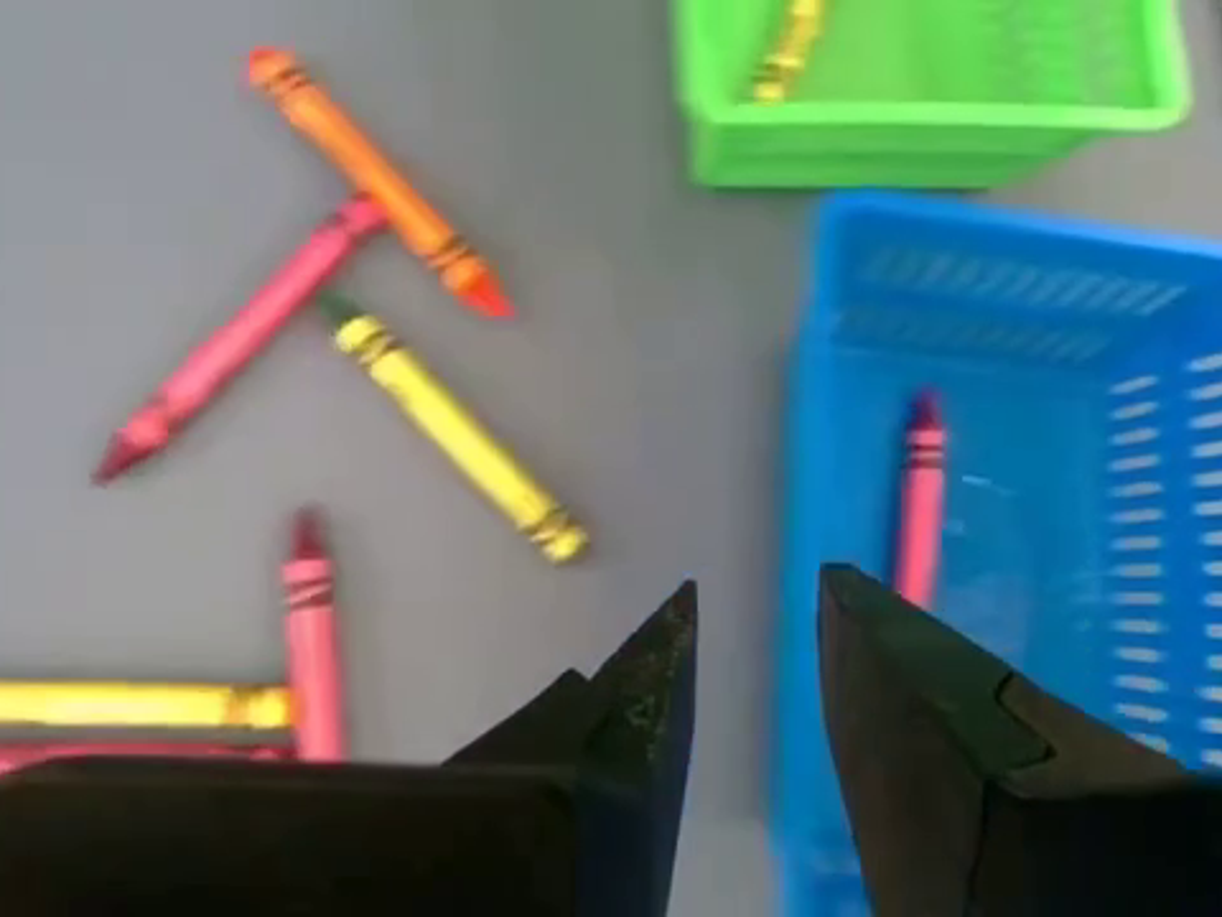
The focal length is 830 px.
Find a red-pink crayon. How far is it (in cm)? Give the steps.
Pixel: (217, 357)
Edges: (96, 481), (373, 204)
Apparent size = sqrt((373 - 96)^2 + (481 - 204)^2) = 392 px
Actual size ≈ 9.1 cm
Depth = focal length * actual size / apparent size = 830 * 9.1 / 392 = 19.3 cm
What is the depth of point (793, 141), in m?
0.185
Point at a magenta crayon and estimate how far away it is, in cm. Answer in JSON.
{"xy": [925, 431], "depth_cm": 21.2}
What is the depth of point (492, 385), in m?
0.207
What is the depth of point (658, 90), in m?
0.228
